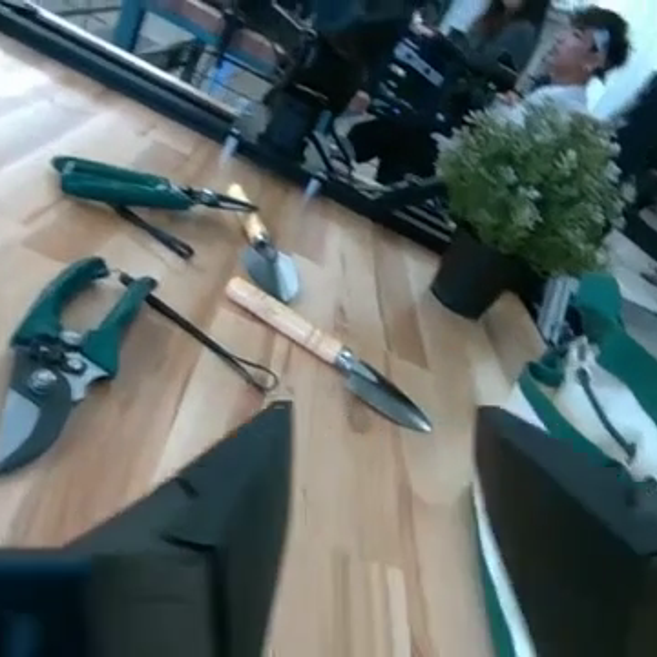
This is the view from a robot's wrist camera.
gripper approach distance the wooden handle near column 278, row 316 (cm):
30.6
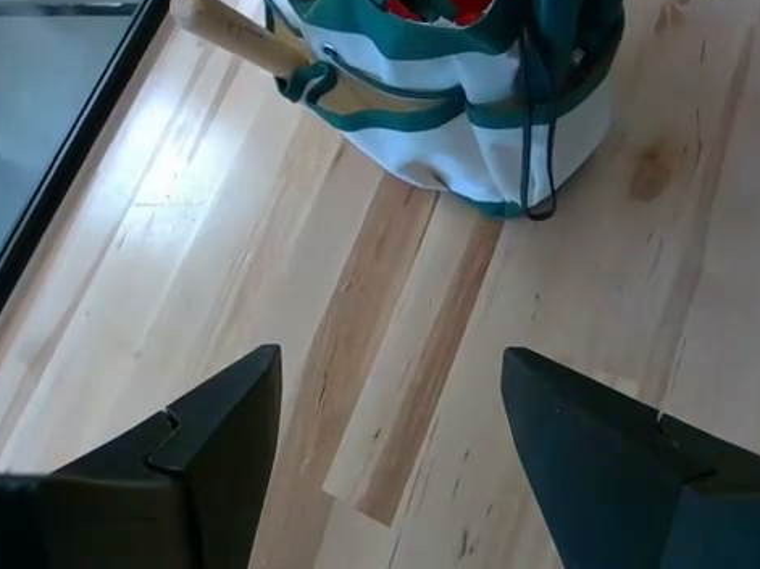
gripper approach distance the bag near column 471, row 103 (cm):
12.4
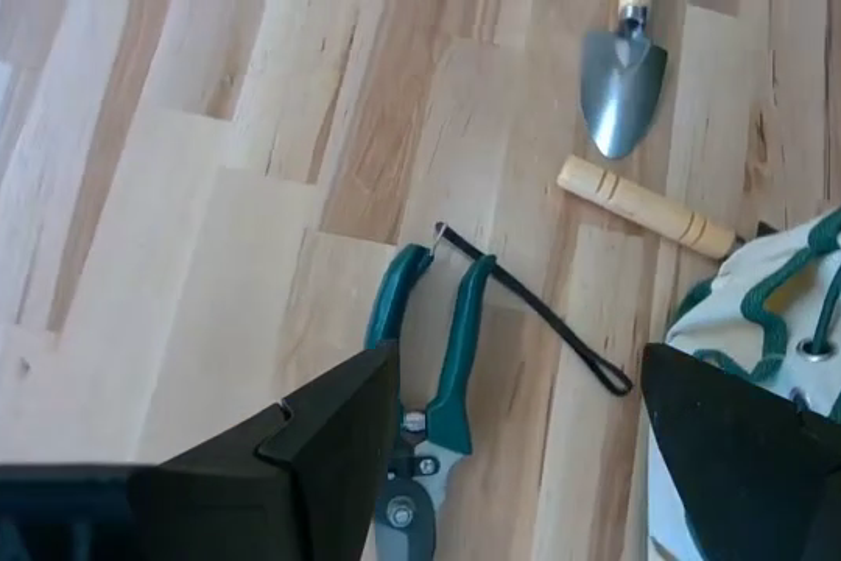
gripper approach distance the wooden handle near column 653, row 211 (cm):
15.5
